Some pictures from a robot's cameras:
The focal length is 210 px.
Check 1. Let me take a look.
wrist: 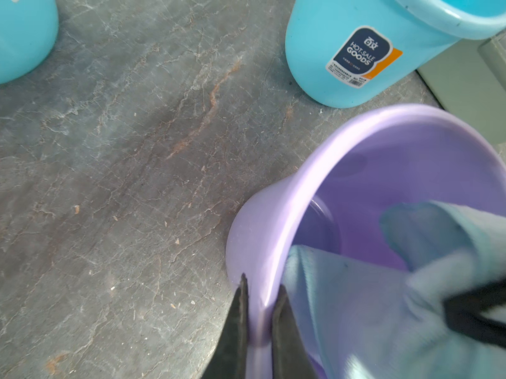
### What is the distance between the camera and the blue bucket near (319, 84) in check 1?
It's about 0.285 meters away.

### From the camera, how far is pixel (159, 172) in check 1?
Pixel (159, 172) in check 1 sits about 0.265 meters away.

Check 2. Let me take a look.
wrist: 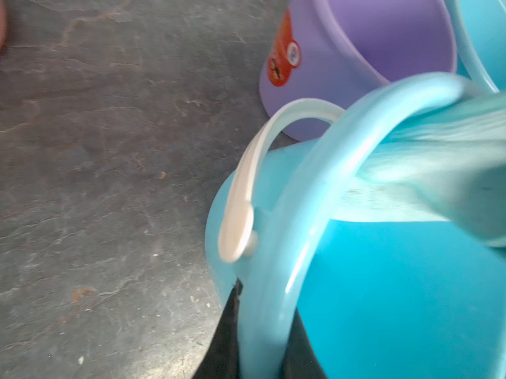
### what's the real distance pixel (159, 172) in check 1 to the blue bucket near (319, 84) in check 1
0.237 meters

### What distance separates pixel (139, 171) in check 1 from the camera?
About 0.261 meters.

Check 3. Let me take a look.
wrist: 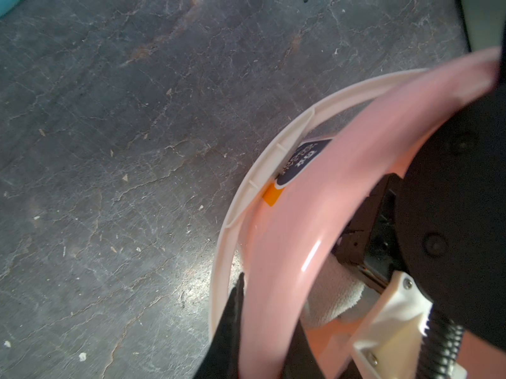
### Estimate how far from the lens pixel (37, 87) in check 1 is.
Approximately 0.251 meters.

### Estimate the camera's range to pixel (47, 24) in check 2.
I'd say 0.254 meters.

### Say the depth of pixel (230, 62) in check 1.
About 0.310 meters from the camera.

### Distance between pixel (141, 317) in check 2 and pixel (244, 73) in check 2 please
It's about 0.340 meters.

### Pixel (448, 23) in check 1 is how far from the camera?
Pixel (448, 23) in check 1 sits about 0.156 meters away.

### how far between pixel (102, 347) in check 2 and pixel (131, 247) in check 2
About 0.094 meters, straight-line.

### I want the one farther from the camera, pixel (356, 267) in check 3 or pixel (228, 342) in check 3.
Pixel (356, 267) in check 3 is the more distant one.

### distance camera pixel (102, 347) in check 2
It's 0.225 meters away.

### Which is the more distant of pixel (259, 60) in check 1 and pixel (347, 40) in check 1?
Pixel (259, 60) in check 1 lies farther out.

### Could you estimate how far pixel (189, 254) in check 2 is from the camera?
Roughly 0.268 meters.

